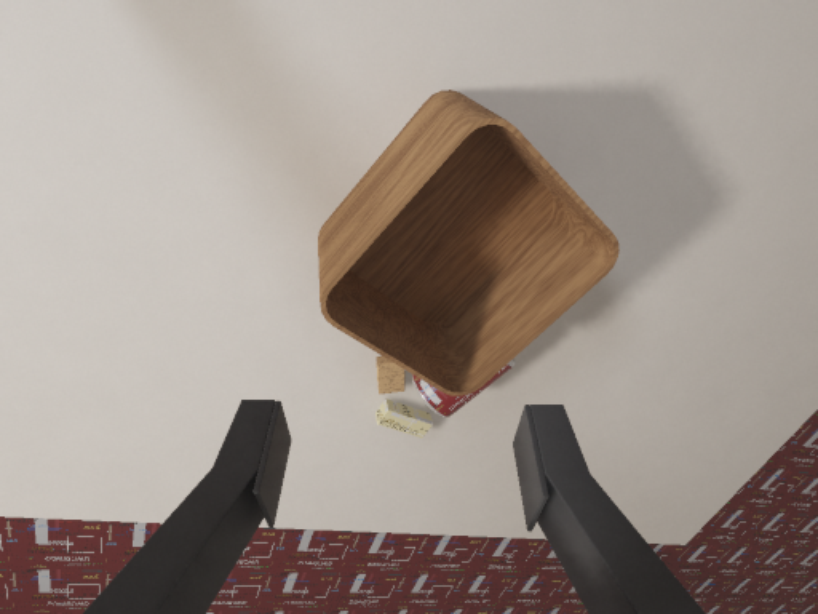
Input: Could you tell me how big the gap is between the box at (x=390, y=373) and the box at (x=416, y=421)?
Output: 0.9 inches
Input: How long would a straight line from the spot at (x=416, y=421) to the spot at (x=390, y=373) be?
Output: 3.5 inches
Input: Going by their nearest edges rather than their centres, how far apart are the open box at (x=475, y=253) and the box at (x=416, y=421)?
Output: 5.0 inches
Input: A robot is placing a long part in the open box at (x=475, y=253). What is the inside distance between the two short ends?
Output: 8.1 inches
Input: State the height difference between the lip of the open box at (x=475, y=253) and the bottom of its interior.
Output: 5.0 inches
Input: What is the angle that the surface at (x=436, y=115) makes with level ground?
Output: 90 degrees
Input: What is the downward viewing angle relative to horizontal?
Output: 56 degrees
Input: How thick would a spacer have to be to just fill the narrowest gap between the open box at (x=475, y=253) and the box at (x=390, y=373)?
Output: 2.0 inches
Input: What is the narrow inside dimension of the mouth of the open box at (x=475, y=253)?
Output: 7.2 inches
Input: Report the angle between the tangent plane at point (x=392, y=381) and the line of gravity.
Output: 90 degrees
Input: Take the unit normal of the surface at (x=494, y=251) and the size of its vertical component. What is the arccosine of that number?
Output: 0 degrees
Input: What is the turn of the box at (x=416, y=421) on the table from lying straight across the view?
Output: 32 degrees
